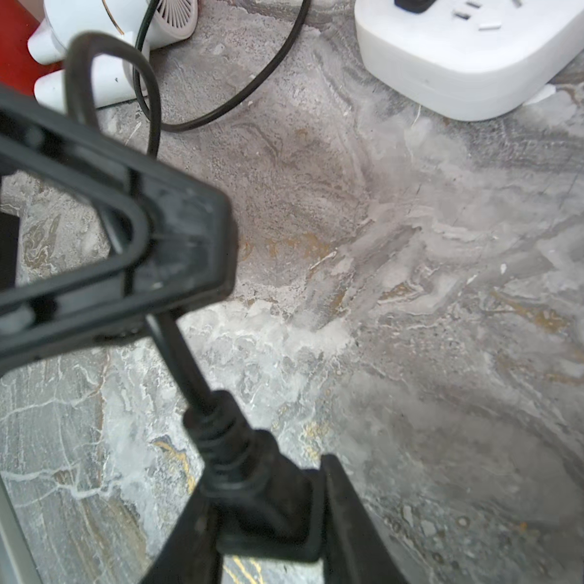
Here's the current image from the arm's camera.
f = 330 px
Please give the three-axis offset from the jaws to the white power strip seen at (471, 55). Answer: right 78 millimeters, up 107 millimeters, forward 96 millimeters
